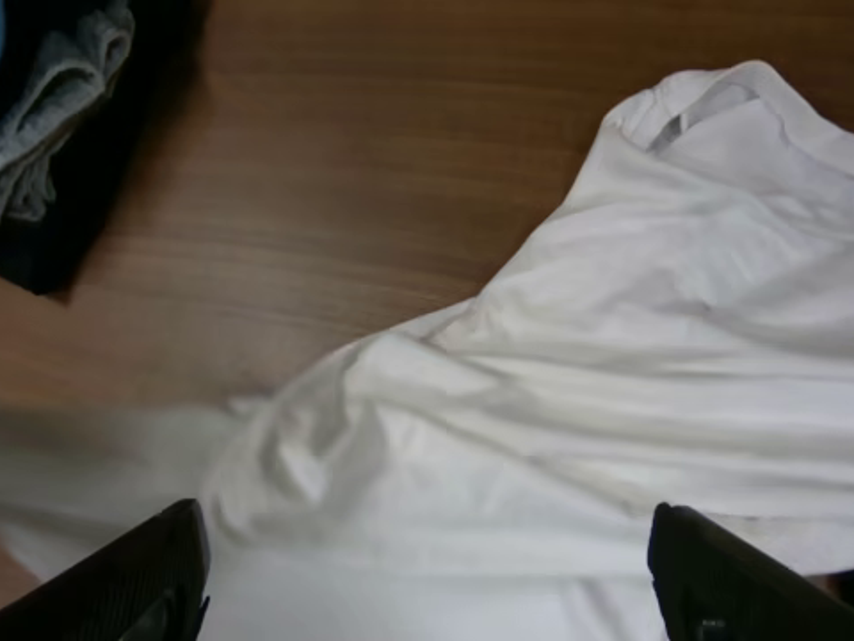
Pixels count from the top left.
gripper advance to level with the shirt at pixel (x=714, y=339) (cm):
19.0
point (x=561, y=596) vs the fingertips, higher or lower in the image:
lower
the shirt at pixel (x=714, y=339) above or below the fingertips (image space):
above
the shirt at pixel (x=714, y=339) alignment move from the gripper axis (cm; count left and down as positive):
(-13.7, 5.9)
